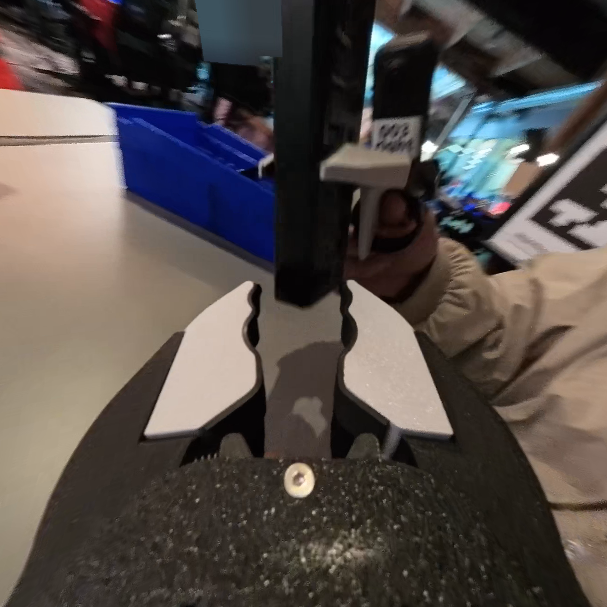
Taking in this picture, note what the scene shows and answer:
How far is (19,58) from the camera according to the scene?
2413 millimetres

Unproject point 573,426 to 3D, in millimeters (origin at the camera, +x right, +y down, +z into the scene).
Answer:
(267, 122, 251)

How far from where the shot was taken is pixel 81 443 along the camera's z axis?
0.059m

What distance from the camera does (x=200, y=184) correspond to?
34.7cm

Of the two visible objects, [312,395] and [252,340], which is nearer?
[252,340]

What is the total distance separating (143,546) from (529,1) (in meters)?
4.836

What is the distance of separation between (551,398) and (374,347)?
1.044 ft

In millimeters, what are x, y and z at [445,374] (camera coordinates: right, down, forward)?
(42, 21, 76)

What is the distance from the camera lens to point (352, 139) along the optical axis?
0.124 metres

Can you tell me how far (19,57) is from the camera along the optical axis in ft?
7.917

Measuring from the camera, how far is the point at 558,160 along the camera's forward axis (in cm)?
49.4

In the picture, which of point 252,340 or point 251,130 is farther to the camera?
point 251,130

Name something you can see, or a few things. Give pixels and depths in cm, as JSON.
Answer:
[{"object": "matte tabletop", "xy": [82, 262], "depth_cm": 25.1}, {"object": "beige jacket sleeve", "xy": [512, 328], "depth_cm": 30.6}]

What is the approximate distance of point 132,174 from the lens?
361mm

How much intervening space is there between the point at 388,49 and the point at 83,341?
0.316 metres

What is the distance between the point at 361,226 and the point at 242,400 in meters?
0.116

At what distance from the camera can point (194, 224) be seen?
39.0cm

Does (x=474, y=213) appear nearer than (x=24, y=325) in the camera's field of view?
No
